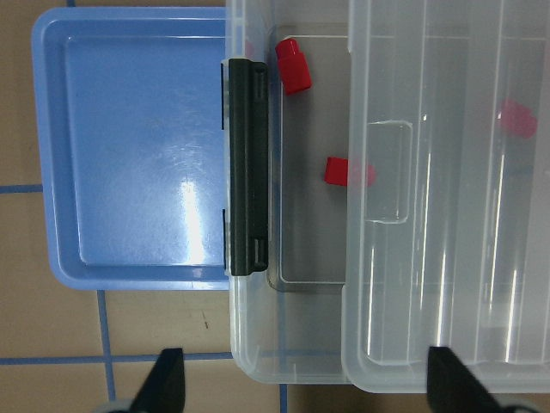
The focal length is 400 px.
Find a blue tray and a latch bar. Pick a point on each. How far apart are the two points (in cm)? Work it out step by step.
Blue tray: pixel (130, 155), depth ≈ 49.7 cm
Latch bar: pixel (247, 163), depth ≈ 33.0 cm
Offset in the image plane ≈ 16.2 cm
Depth offset = 49.7 - 33.0 = 16.7 cm
Total distance = √(offset in the image plane² + depth offset²) = √(16.2² + 16.7²) = 23.3 cm
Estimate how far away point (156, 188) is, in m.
0.50
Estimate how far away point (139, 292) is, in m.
0.53
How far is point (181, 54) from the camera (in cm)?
47.9
